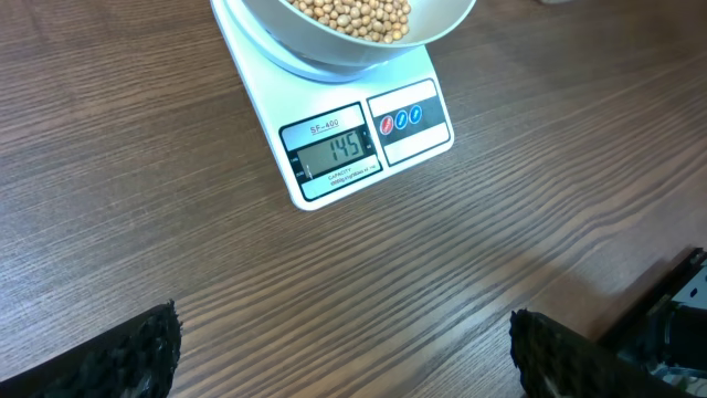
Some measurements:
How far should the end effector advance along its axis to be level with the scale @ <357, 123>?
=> 19.5cm
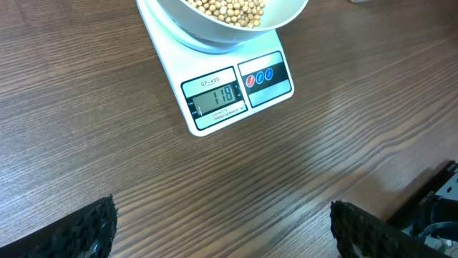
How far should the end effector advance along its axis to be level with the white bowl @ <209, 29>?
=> 14.0cm
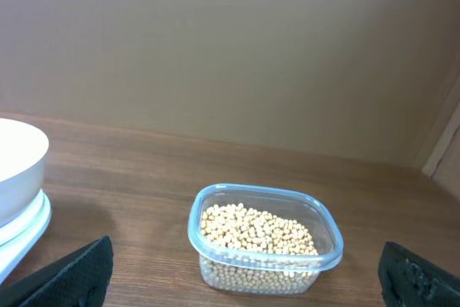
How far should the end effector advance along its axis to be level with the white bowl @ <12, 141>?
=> 22.5cm
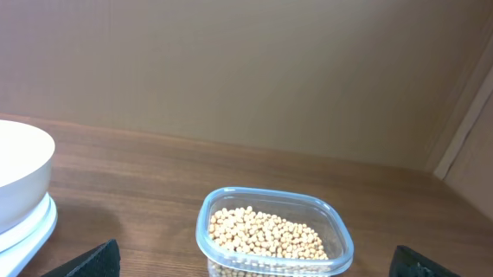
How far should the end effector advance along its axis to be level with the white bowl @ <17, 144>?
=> 22.5cm
